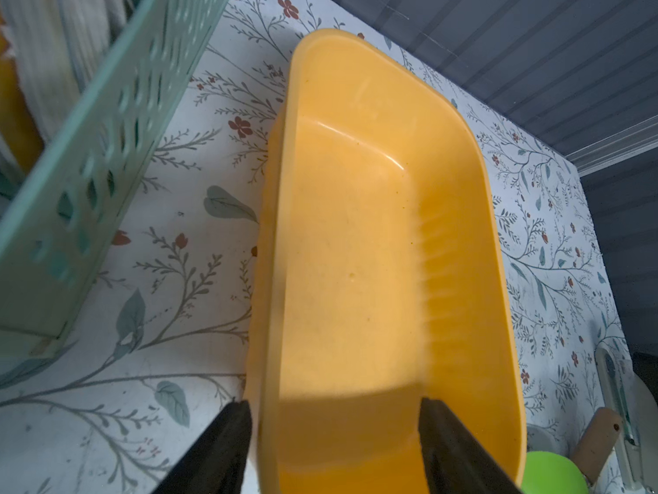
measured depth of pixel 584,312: 41.6 cm
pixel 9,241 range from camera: 5.9 cm
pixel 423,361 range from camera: 22.1 cm
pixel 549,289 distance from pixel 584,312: 9.5 cm
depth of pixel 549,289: 37.7 cm
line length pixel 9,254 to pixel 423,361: 22.5 cm
